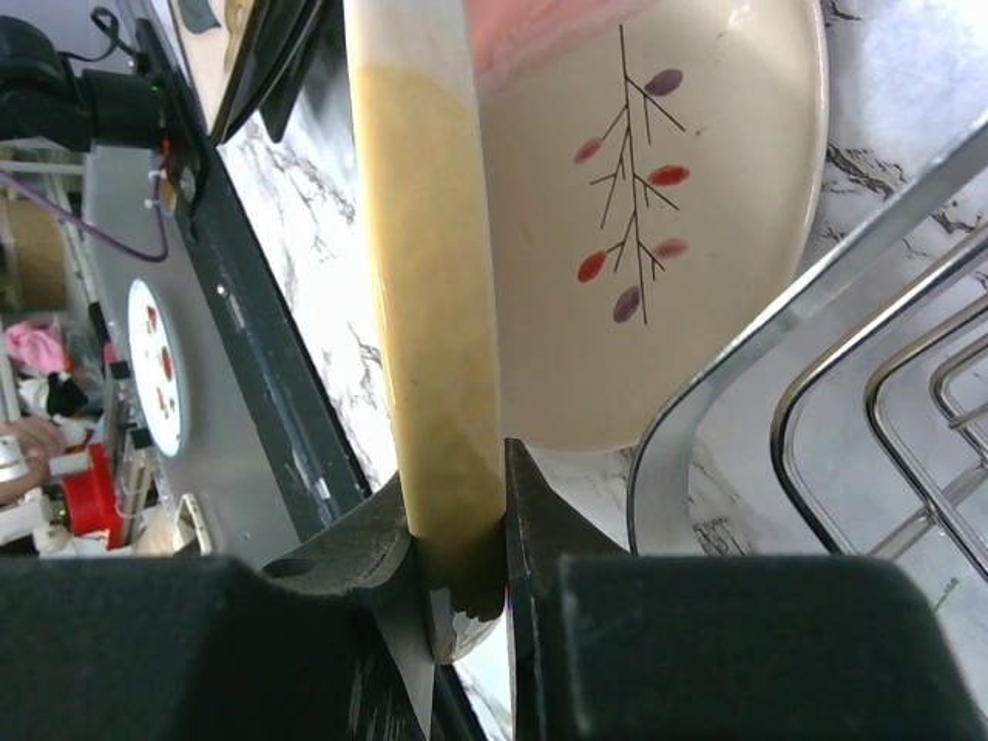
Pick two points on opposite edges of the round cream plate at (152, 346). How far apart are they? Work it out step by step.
True size ~ 20.4 cm
Edge pixels: (143, 282), (167, 454)
Size in pixels = sqrt((167 - 143)**2 + (454 - 282)**2) = 174 px
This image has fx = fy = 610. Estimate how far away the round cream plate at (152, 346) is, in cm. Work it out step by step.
Distance = focal length * true size / size in pixels = 610 * 20.4 / 174 = 71.5 cm
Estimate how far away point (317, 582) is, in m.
0.067
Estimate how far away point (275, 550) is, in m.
0.536
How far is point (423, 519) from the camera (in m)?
0.092
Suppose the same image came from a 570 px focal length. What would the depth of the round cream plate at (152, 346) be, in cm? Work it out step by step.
Distance = focal length * true size / size in pixels = 570 * 20.4 / 174 = 66.8 cm
